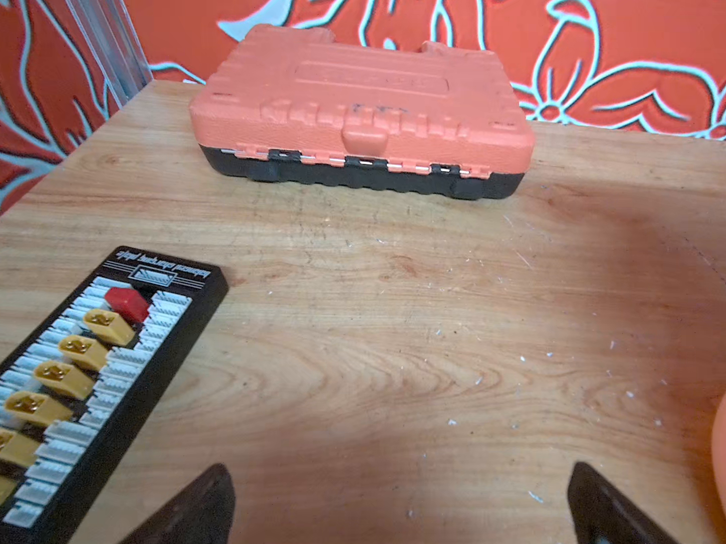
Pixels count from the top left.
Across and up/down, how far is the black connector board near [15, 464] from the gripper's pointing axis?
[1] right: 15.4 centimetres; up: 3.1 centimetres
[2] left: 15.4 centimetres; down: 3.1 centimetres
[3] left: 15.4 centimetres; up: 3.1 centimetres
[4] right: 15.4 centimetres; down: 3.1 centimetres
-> 2
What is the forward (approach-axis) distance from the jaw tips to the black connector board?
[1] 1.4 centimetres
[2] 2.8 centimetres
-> 2
